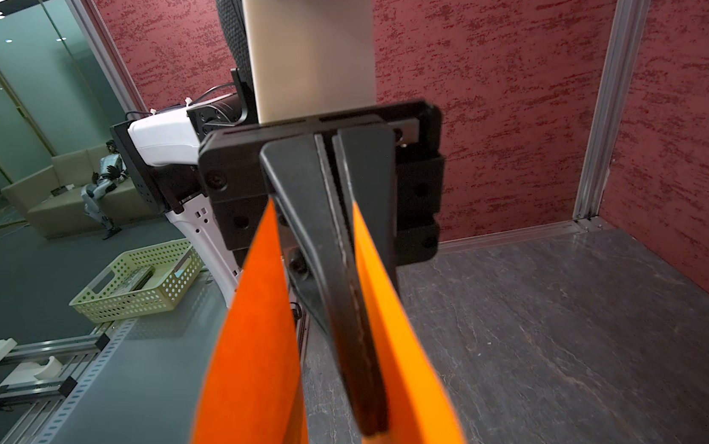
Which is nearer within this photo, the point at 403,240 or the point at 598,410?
the point at 403,240

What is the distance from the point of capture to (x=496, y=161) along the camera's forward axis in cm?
71.8

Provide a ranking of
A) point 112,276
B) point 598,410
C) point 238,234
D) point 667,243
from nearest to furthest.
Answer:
1. point 238,234
2. point 598,410
3. point 667,243
4. point 112,276

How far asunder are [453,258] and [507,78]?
38.1 centimetres

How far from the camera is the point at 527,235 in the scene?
2.427ft

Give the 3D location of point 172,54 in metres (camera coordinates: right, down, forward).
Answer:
(-0.385, -0.329, 0.566)

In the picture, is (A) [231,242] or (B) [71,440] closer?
(A) [231,242]

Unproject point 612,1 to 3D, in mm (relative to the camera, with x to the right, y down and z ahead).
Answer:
(476, -383, 564)

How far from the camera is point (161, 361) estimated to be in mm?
601

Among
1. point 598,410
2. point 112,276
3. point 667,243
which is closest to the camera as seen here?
point 598,410

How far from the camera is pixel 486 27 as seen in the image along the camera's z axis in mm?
575

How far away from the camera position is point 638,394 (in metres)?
0.43

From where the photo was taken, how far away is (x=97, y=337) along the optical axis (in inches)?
26.06

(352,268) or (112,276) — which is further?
(112,276)

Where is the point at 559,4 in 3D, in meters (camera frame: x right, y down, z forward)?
(0.383, -0.381, 0.563)

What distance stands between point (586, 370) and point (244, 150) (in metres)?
0.58

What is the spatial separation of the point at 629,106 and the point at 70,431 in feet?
4.10

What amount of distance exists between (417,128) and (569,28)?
678 mm

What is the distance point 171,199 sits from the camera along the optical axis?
0.39 metres

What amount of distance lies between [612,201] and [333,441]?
2.922 feet

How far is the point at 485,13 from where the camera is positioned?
1.850ft

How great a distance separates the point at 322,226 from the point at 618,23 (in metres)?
0.79

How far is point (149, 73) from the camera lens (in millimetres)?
580
